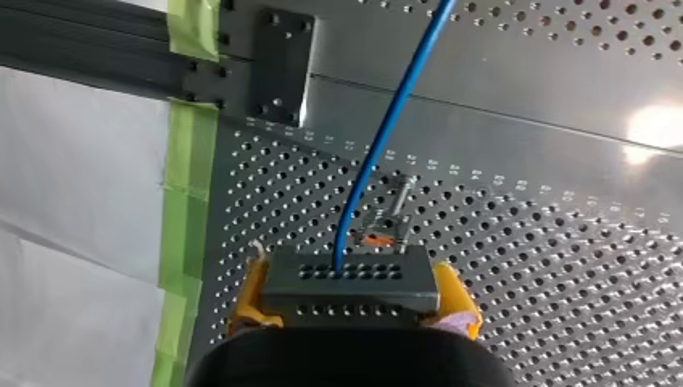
Operator: What distance is the point at [550, 155] from the camera at in millimetres?
Robot: Approx. 422 mm
Operator: From this vantage point, how far off is the point at [654, 355] in millimetres?
Robot: Approx. 450 mm
Operator: Please tell me the depth of the point at [538, 205] as seen from the camera. (in millimetres)
Robot: Approx. 435 mm
Operator: From this vantage point, how far off is the point at [408, 187] in millimetres?
Robot: Approx. 448 mm
Operator: how far away is the point at [550, 155] from the point at [408, 187]
(in millimetres)
Robot: Approx. 125 mm
Operator: Measure the point at [351, 55] to the point at [538, 205], straight line. (in millimetres)
Robot: Approx. 214 mm
Operator: Say the depth of the point at [385, 152]. (in millimetres)
Robot: Approx. 453 mm
Operator: The point at [351, 55] — depth in millimetres?
Robot: Approx. 435 mm
